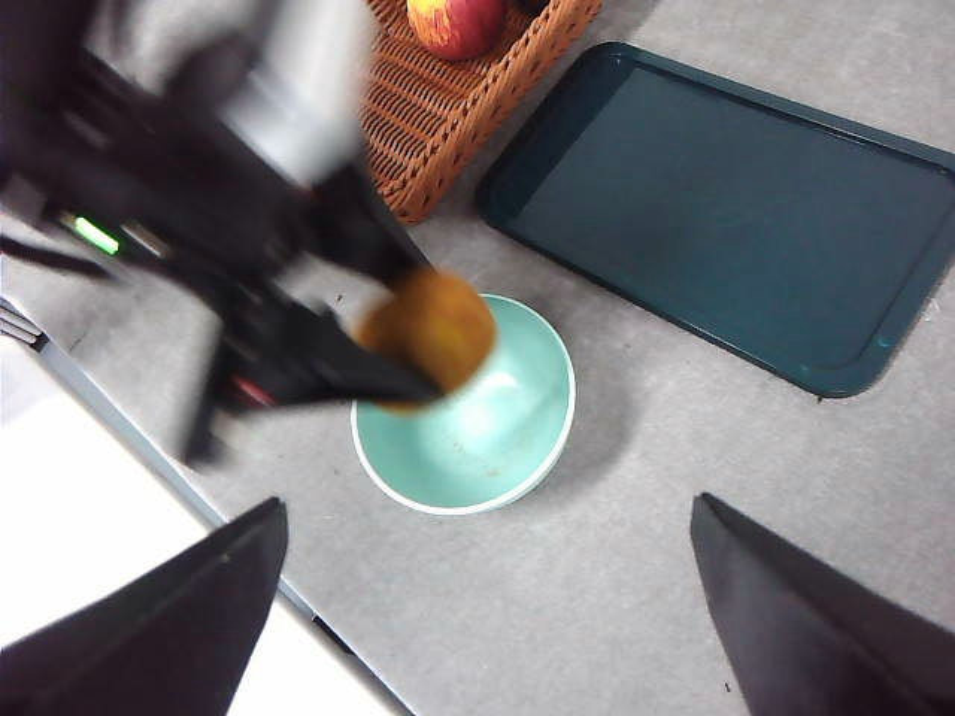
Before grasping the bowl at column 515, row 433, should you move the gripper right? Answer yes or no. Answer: yes
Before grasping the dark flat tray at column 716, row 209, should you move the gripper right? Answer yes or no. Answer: yes
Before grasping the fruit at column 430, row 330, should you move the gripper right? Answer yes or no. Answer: no
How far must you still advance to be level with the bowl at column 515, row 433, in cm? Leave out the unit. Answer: 24.2
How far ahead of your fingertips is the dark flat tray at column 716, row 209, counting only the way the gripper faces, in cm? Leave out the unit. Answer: 30.8
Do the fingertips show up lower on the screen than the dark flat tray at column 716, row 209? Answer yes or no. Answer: yes
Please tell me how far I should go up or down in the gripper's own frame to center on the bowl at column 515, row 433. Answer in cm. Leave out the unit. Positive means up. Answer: -11.0
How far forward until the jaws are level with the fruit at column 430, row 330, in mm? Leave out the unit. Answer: 152
